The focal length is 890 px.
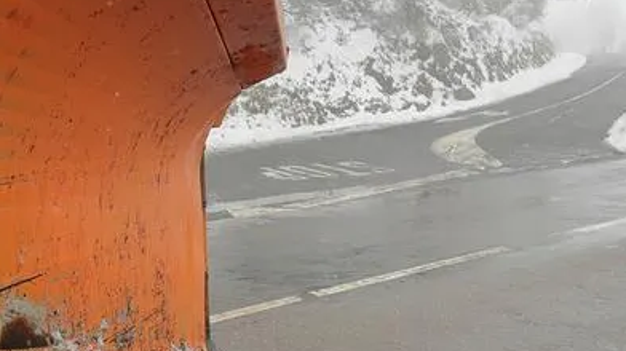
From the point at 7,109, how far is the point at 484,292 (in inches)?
218

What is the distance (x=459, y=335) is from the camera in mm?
5604

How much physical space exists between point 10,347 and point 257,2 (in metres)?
0.91

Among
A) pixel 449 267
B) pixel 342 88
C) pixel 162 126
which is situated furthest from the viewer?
pixel 342 88

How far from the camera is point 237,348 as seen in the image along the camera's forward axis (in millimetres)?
5215

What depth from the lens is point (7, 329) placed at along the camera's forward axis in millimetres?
1825

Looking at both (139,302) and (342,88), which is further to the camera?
(342,88)

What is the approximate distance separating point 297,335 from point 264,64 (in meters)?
3.41

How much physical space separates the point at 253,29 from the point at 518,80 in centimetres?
3656

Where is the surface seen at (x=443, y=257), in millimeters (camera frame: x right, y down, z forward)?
(1161, 744, 8117)

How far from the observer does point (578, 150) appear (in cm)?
1926

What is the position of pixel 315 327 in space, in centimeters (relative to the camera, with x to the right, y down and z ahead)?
(1, 98, 572)

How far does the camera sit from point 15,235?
1.84 m

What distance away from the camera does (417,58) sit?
1219 inches

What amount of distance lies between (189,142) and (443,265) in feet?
17.0

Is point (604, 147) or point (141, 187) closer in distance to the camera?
point (141, 187)

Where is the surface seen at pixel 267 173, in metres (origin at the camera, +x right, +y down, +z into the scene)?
(-0.79, -0.04, 15.15)

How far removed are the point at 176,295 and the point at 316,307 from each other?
135 inches

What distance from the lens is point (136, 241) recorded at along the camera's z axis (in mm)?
2559

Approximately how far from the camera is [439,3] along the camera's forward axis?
36.3m

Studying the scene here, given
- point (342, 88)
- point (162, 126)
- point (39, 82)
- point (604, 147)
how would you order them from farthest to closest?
point (342, 88) → point (604, 147) → point (162, 126) → point (39, 82)

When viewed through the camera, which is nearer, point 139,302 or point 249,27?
point 249,27

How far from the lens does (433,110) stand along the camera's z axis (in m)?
28.8
